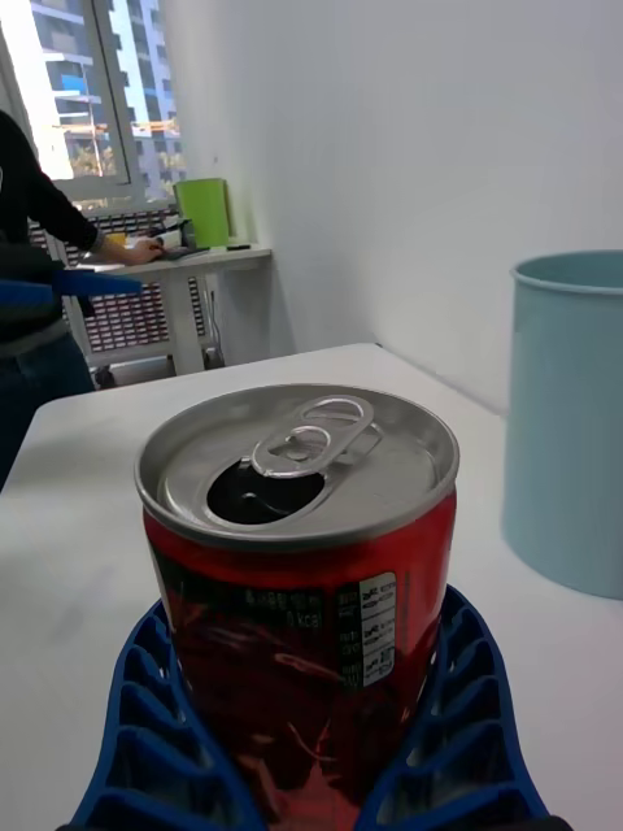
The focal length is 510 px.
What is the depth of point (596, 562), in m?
0.36
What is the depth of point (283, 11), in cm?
105.5
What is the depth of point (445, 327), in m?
0.74
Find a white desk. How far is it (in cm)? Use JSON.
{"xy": [91, 521], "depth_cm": 51.3}
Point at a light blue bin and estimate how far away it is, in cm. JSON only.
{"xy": [566, 417], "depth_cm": 33.4}
